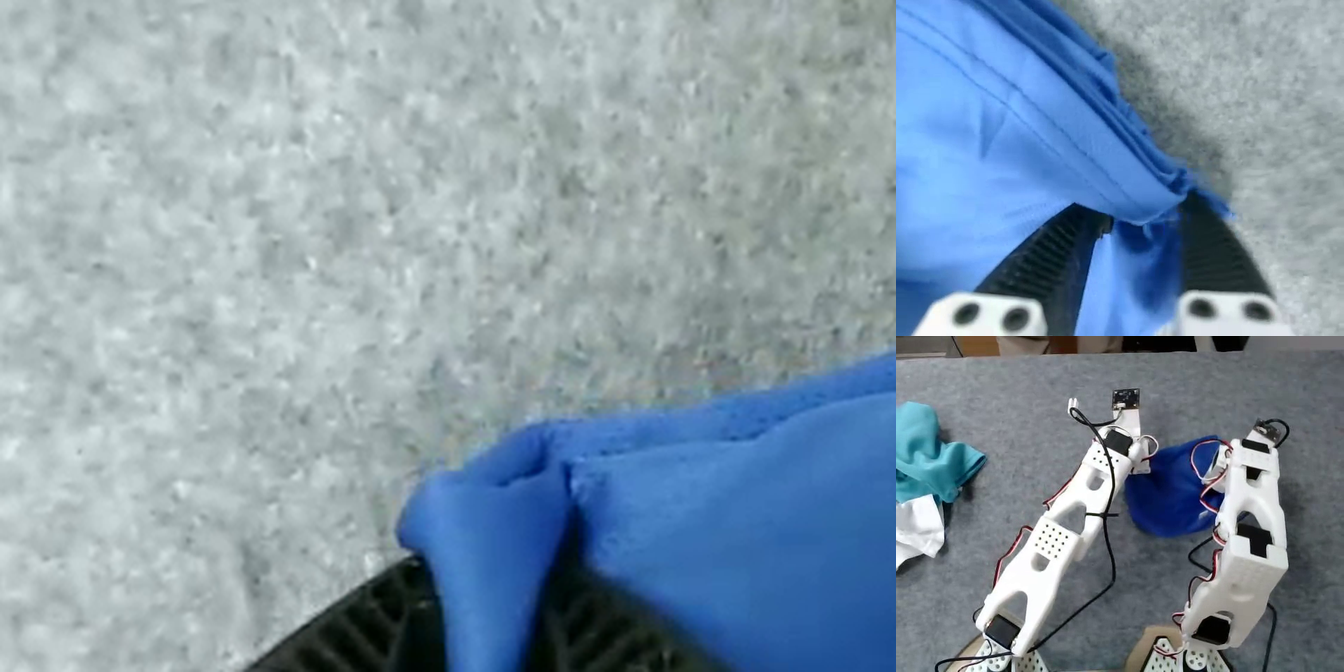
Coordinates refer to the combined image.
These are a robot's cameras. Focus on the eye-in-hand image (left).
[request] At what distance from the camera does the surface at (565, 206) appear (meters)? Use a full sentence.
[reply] The camera's distance to the surface at (565, 206) comes out to 0.121 metres.
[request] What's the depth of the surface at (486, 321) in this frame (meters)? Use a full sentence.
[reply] The camera is separated from the surface at (486, 321) by 0.121 metres.
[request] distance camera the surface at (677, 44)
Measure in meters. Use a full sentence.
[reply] Along the camera's viewing axis, the surface at (677, 44) is 0.122 metres out.
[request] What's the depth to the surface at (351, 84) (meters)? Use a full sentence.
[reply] The surface at (351, 84) sits 0.119 metres from the camera.
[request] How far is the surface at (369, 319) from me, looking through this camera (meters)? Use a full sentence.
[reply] Measured from the camera, the surface at (369, 319) is 0.120 metres away.
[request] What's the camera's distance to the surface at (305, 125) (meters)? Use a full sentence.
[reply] From the viewpoint of this photo, the surface at (305, 125) is 0.119 metres away.
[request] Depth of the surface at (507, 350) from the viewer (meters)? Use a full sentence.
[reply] The surface at (507, 350) is at a depth of 0.122 metres.
